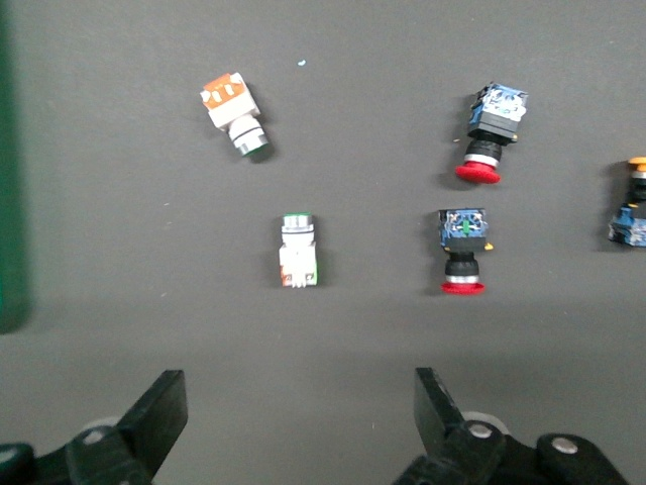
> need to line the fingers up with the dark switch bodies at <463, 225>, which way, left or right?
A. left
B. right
B
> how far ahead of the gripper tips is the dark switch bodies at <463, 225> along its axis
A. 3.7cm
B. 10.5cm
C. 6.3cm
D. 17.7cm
D
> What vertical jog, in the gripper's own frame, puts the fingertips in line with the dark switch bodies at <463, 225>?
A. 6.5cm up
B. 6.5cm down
A
